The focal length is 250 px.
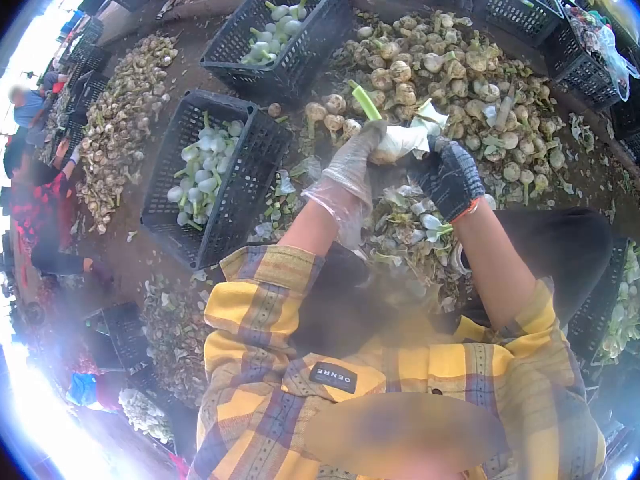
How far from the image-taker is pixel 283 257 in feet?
0.919

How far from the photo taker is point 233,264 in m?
0.312

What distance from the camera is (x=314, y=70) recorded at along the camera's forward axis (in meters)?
0.640

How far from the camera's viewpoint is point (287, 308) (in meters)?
0.280

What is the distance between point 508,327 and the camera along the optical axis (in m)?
0.223

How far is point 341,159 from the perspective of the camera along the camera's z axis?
27.8 centimetres

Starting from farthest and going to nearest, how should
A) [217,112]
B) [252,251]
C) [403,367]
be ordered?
[217,112] > [252,251] > [403,367]

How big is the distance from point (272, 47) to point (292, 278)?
0.783m

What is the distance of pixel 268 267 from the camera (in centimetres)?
27.8

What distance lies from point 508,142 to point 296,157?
0.640 meters

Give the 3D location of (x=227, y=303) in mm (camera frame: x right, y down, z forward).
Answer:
(-106, 72, 262)

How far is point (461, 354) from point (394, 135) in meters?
0.268

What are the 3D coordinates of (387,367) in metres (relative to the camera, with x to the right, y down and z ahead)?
(0.073, 0.140, 0.238)

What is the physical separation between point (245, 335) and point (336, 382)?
10.6 centimetres

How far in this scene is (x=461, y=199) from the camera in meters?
0.244

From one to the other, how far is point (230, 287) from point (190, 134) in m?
0.622

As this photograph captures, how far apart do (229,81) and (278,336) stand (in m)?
0.767

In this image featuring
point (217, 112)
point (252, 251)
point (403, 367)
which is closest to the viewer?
point (403, 367)

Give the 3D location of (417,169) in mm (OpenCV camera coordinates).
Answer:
(133, -97, 308)

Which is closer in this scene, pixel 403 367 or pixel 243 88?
pixel 403 367

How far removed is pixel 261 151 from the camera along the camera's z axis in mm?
614

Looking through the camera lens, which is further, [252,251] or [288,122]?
[288,122]
